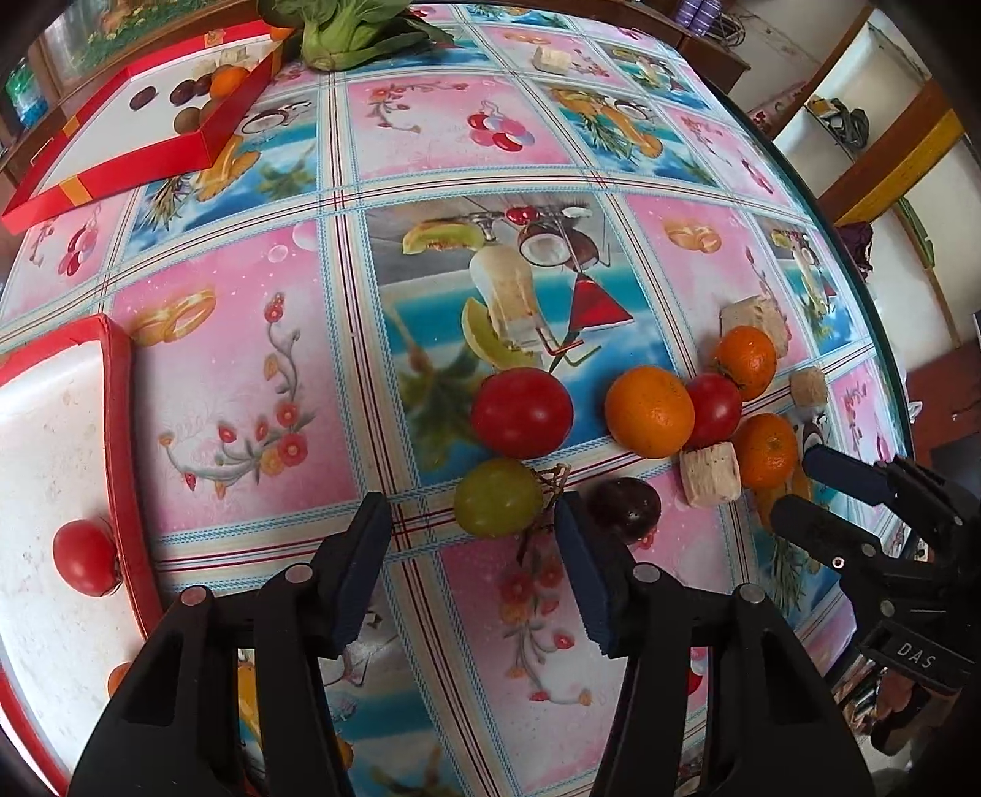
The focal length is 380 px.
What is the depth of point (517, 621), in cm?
11.8
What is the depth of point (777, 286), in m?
0.20
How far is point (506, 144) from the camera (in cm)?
18.3
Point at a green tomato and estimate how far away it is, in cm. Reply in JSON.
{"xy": [498, 499], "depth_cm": 11.0}
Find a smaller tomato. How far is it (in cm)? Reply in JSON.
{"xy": [717, 400], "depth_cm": 12.6}
